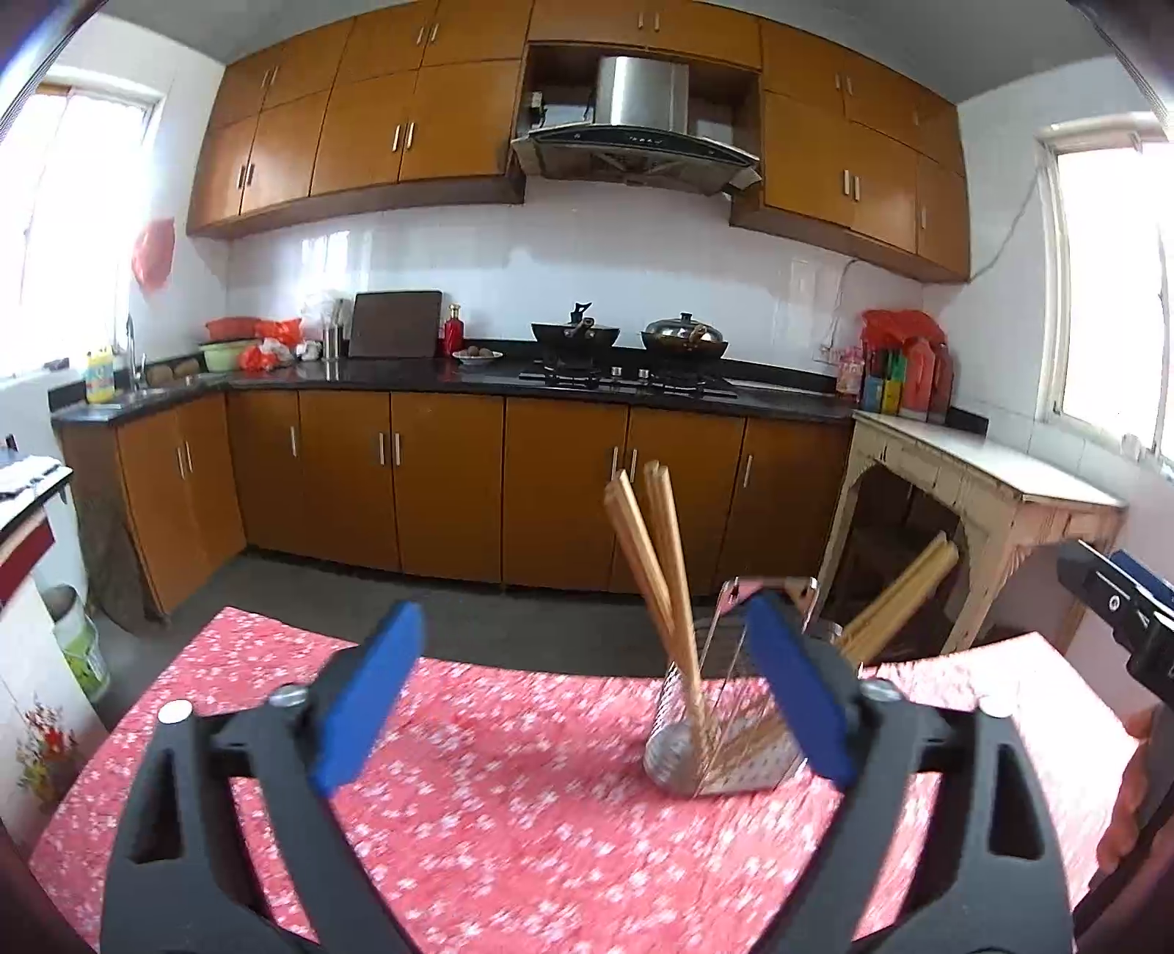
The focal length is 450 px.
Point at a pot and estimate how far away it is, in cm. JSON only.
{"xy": [690, 339], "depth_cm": 146.2}
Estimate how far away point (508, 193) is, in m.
1.484
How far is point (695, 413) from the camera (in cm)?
135.9
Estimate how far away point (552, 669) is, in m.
1.253
